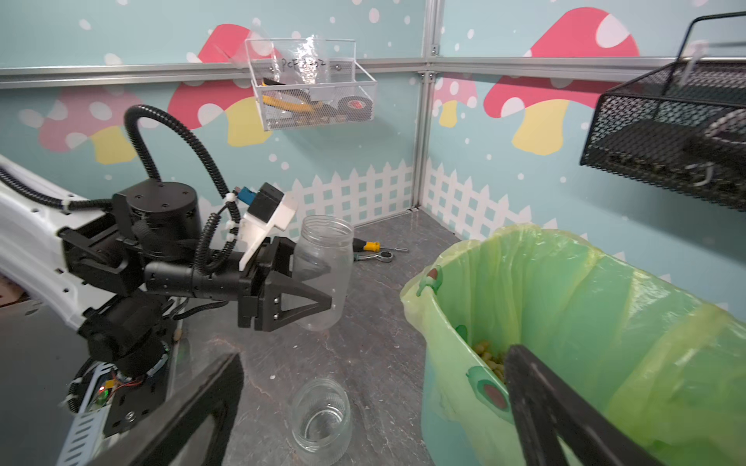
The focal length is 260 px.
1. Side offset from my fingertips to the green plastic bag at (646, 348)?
26.1 centimeters to the right
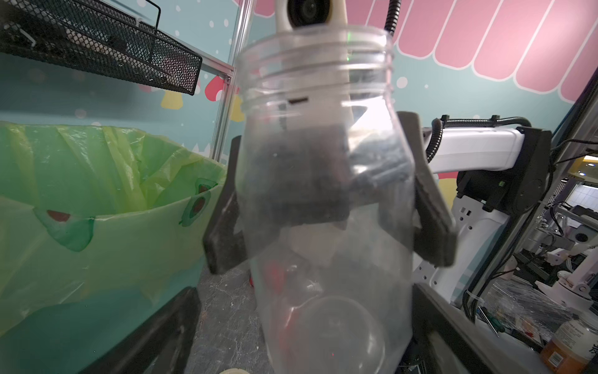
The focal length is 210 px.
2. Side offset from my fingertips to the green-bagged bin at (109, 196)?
26.8 centimeters to the left
